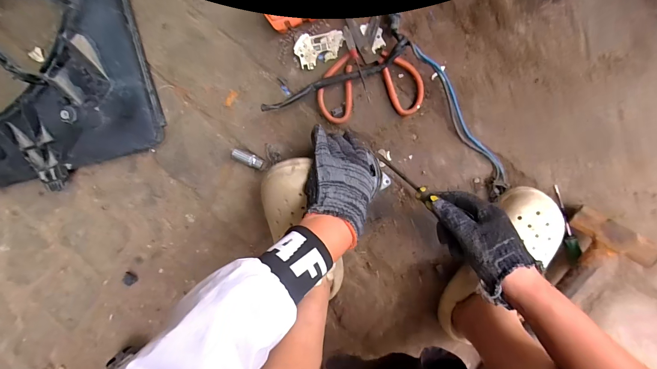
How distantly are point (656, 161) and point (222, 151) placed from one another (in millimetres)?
659

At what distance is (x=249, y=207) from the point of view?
0.542 m

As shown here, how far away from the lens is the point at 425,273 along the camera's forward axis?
0.526 metres

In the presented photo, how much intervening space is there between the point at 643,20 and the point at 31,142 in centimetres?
93.4

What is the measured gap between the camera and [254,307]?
249mm

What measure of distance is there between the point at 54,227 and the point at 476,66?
2.553 ft

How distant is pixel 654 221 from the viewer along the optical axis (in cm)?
47.4

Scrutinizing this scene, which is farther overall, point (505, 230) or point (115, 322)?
point (115, 322)

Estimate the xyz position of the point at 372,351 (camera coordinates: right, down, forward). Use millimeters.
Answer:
(75, 286, 542)

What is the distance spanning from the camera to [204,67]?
0.515 meters

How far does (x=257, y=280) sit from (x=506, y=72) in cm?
46.1

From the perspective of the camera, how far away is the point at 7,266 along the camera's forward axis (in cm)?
60.5

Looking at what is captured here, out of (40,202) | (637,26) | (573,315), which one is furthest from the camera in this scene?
(40,202)

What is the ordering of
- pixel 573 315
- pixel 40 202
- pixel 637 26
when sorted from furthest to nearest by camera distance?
pixel 40 202
pixel 637 26
pixel 573 315

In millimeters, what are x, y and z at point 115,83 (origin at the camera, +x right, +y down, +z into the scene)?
(-325, -155, 485)

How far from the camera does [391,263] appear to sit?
0.530 meters

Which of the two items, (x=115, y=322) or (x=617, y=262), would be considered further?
(x=115, y=322)

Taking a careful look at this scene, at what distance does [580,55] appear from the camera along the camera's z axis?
1.512ft

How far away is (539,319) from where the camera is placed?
30.0 cm

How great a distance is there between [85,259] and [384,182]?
57.0cm

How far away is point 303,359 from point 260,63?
16.69 inches

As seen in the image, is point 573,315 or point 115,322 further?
point 115,322

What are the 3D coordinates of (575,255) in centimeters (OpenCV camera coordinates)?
(37.0, 10.6, 47.6)
